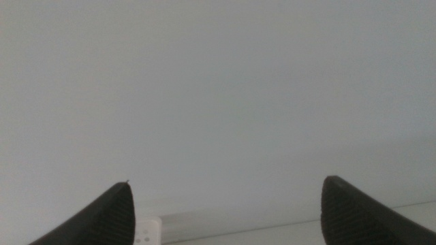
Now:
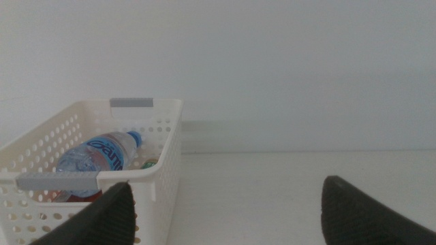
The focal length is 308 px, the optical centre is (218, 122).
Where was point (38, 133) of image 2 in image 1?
out of view
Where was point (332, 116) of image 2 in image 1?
[312, 191]
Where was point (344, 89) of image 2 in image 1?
[322, 168]
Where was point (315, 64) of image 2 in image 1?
[292, 151]
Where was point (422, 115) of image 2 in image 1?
[398, 180]
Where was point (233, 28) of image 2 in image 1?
[206, 131]
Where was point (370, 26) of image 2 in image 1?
[342, 112]
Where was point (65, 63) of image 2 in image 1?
[37, 183]
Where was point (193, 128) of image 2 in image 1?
[177, 221]
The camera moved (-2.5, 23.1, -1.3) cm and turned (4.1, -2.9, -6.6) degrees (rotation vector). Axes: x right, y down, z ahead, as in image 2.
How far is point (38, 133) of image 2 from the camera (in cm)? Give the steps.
Same point in image 1: out of view, so can't triangulate
Depth by eye ≈ 40.4 cm
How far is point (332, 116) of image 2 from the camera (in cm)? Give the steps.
Same point in image 1: (312, 191)
Lens distortion: small
With the camera's turn undone = (312, 191) rotated by (-4.1, 2.9, 6.6) degrees = (321, 228)
Disparity in y = 228 − 116 = 112 px
Pixels from centre = 228 − 122 = 106 px
Depth = (focal length × move down − pixels from centre × move ahead) / disparity = (308 × 23.1 − 106 × (-1.3)) / 112 = (7114.8 − (-137.8)) / 112 = 7252.6 / 112 = 64.8 cm
